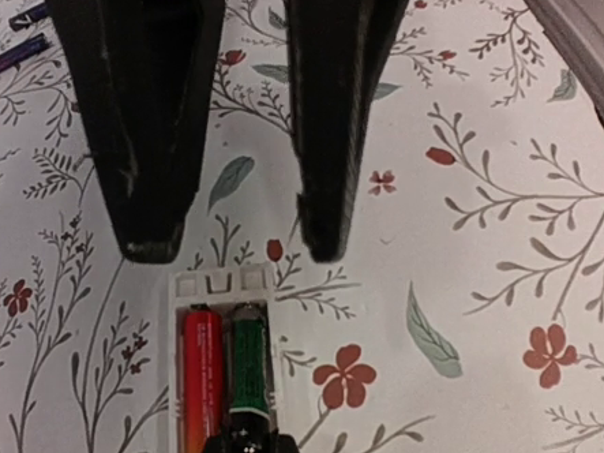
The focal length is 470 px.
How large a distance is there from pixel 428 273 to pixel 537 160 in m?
0.07

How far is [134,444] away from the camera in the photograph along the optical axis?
12.2 centimetres

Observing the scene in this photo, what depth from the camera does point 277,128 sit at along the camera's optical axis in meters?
0.18

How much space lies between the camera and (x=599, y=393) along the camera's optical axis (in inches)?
4.55

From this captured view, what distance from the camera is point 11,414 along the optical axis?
128 millimetres

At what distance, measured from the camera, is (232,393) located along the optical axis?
9.9cm

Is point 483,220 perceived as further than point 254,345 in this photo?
Yes

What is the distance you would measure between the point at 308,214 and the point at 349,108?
15 mm

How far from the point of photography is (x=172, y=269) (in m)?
0.15

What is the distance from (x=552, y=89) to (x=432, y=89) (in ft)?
0.18

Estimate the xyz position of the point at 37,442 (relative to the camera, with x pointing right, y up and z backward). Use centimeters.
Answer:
(-8.4, -7.2, -12.3)

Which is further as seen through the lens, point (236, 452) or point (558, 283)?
point (558, 283)

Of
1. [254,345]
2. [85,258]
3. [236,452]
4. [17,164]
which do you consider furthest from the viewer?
[17,164]

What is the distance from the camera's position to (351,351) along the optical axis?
13.3 cm

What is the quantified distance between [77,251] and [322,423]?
4.25 inches

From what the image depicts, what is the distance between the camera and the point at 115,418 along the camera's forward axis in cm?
12.6

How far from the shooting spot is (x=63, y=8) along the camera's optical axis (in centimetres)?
5.6

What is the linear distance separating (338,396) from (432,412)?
2.7 centimetres

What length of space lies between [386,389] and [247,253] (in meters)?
0.06

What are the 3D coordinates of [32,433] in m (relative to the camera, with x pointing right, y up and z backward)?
(-0.087, -0.069, -0.124)

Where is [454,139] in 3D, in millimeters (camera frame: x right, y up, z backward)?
(59, 32, -169)

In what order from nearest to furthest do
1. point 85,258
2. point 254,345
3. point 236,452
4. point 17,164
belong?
1. point 236,452
2. point 254,345
3. point 85,258
4. point 17,164

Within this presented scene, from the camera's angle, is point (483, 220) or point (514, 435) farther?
point (483, 220)
